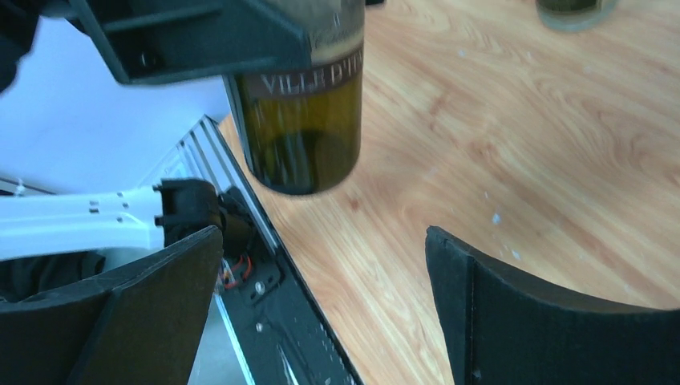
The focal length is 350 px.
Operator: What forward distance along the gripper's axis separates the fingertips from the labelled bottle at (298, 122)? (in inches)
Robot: 1.9
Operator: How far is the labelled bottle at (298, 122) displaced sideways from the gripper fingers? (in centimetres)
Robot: 1.2 left
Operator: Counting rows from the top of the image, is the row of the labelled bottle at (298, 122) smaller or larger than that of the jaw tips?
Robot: smaller
